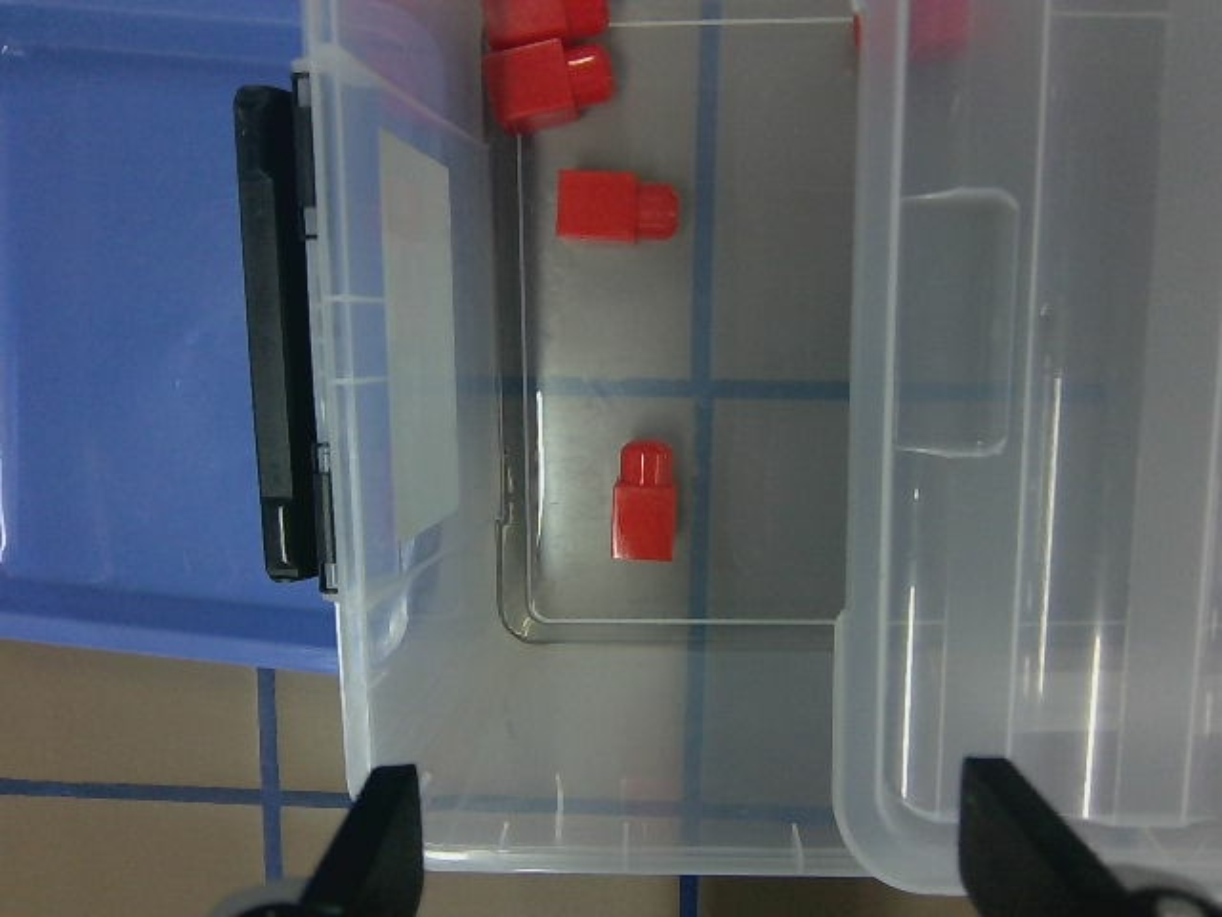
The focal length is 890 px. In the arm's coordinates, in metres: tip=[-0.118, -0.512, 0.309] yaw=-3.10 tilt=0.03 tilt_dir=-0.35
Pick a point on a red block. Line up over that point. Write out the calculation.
Red block: at (646, 501)
Spot straight below the gripper: (662, 523)
Gap right in the image ≈ -0.008 m
Gap up in the image ≈ 0.010 m
Image right, in the arm's axes = (cos(yaw), sin(yaw)) = (cos(-3.10), sin(-3.10)) = (-0.999, -0.042)
Image up, in the arm's axes = (-sin(yaw), cos(yaw)) = (0.042, -0.999)
Move = gap right × image right + gap up × image up = -0.008 × (-0.999, -0.042) + 0.010 × (0.042, -0.999) = (0.008, -0.010) m
Target = tip + move = (-0.118, -0.512) + (0.008, -0.010) = (-0.110, -0.522) m
Distance to move = √(0.008² + (-0.010)²) = 0.013 m
Lined up before moving (within 0.02 m)? 0.013 < 0.02, so yes
